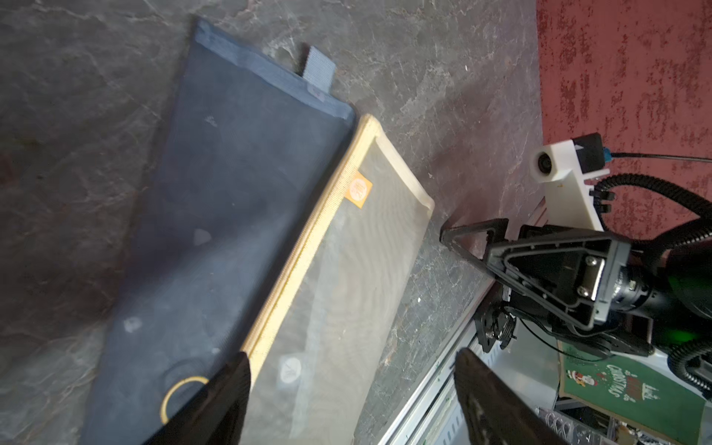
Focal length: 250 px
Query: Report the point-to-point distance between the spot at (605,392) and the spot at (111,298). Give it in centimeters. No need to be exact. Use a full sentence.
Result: The 3D distance between the spot at (605,392) and the spot at (111,298) comes to 103cm.
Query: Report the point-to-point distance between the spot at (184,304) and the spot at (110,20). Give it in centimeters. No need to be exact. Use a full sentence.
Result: The 3D distance between the spot at (184,304) and the spot at (110,20) comes to 13cm.
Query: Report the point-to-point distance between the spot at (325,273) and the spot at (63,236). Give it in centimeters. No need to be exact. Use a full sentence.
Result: The 3D distance between the spot at (325,273) and the spot at (63,236) comes to 14cm.
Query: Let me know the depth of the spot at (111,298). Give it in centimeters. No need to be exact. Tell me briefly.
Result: The spot at (111,298) lies at roughly 12cm from the camera.
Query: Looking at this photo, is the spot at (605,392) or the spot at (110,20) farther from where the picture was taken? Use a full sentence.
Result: For the spot at (605,392) versus the spot at (110,20), the deeper object is the spot at (605,392).
